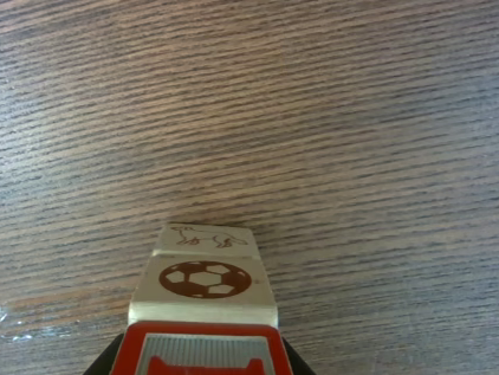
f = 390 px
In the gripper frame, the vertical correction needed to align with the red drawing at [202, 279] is 1.4 centimetres up.
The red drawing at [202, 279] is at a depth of 9.8 centimetres.
